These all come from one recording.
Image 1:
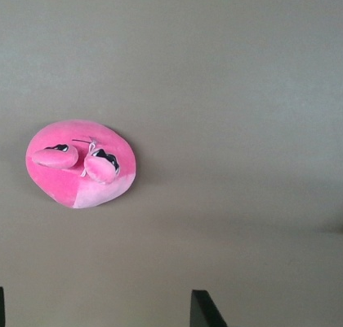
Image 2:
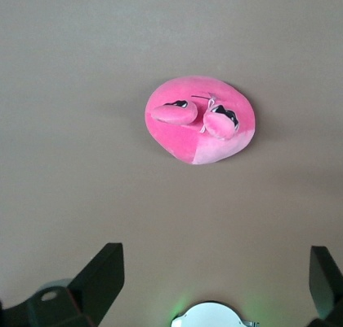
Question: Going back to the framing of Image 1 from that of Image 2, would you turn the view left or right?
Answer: Right

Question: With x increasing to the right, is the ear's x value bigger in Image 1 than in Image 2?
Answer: No

